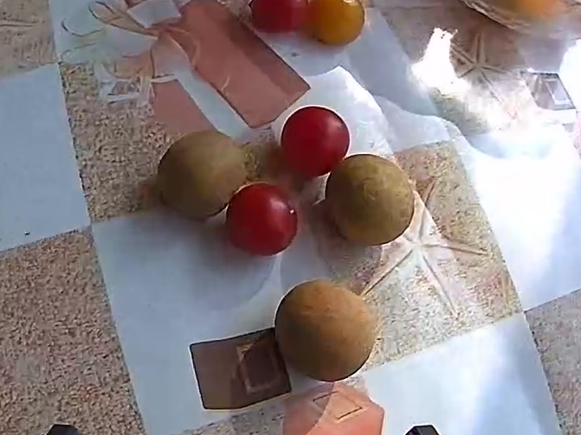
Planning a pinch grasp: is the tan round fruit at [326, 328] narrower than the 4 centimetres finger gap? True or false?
True
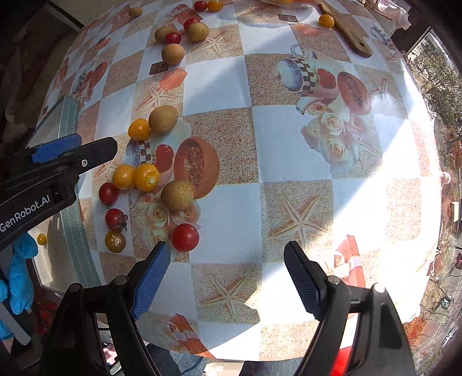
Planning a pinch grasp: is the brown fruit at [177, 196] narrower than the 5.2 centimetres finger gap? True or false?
True
